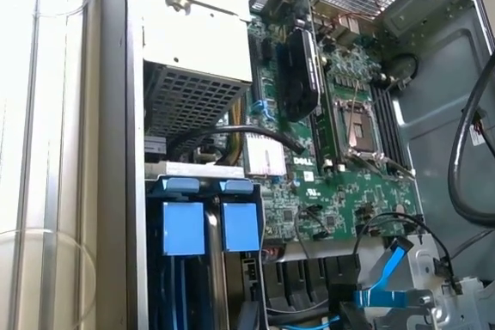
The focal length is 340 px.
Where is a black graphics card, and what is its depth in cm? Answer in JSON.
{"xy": [297, 73], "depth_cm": 35.9}
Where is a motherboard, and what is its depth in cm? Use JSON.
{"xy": [343, 189], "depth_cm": 41.9}
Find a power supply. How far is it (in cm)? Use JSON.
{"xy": [193, 76], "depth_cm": 18.9}
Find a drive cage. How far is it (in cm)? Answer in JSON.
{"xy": [153, 257], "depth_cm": 17.9}
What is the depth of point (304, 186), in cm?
38.9
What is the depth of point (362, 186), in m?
0.438
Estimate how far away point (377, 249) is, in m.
0.441
